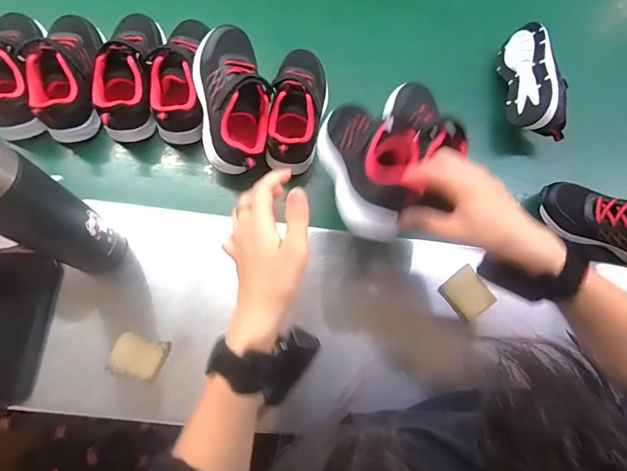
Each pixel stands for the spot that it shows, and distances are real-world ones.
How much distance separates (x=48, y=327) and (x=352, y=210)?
378 millimetres

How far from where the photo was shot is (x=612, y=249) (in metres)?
0.505

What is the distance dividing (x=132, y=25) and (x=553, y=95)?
59.8 centimetres

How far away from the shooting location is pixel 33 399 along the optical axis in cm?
43.4

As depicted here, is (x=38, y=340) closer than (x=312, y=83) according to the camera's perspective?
Yes

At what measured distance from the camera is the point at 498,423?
0.233 m

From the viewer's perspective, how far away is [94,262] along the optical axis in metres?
0.460

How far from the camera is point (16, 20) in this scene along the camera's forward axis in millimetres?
557

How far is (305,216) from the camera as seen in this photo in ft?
1.111

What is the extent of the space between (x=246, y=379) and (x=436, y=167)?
10.20 inches

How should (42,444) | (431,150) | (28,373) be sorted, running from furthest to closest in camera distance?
(42,444) > (28,373) > (431,150)

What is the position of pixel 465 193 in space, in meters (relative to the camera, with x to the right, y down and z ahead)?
(0.142, -0.039, 0.344)

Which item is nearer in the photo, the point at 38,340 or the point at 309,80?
the point at 38,340

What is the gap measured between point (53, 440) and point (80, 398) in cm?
44.0

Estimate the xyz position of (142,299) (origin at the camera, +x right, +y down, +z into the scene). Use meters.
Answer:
(-0.230, 0.086, 0.532)

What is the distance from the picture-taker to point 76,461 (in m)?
0.780

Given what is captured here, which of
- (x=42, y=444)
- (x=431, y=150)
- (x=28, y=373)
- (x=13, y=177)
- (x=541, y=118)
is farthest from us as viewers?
(x=42, y=444)

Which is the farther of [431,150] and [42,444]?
[42,444]

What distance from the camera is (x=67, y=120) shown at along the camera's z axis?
517 mm

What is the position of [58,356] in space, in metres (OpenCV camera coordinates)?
(-0.290, 0.137, 0.459)

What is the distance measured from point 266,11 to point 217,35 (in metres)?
0.205

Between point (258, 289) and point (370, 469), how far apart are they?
167mm

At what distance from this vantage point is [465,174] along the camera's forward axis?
1.169 ft
